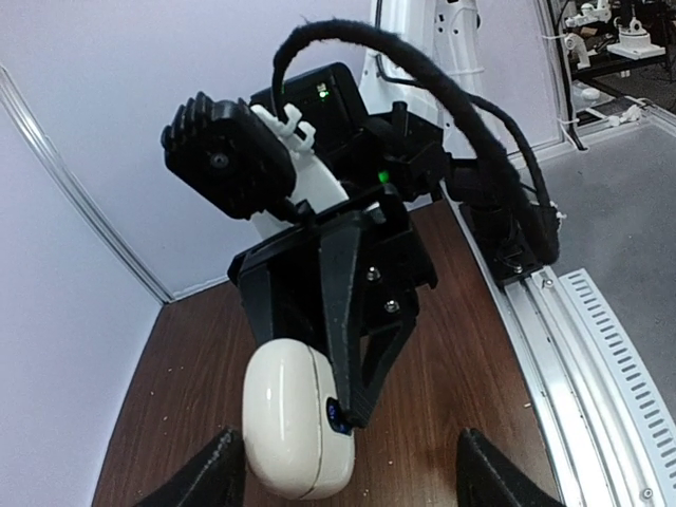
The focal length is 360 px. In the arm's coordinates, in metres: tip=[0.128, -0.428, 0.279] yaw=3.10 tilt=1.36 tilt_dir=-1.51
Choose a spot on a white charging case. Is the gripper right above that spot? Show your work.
White charging case: at (299, 453)
Where the gripper would land: below the image
Gap right in the image ≈ -0.012 m
Gap up in the image ≈ -0.003 m
Image right, in the arm's axes = (cos(yaw), sin(yaw)) = (cos(3.10), sin(3.10)) = (-0.999, 0.042)
Image up, in the arm's axes = (-sin(yaw), cos(yaw)) = (-0.042, -0.999)
Move = gap right · image right + gap up · image up = -0.012 · (-0.999, 0.042) + (-0.003) · (-0.042, -0.999) = (0.012, 0.002) m
New position = tip + move = (0.128, -0.428) + (0.012, 0.002) = (0.140, -0.426) m
Distance to move = √(0.012² + 0.002²) = 0.012 m
Lined up (within 0.02 m)? 0.012 < 0.02, so yes
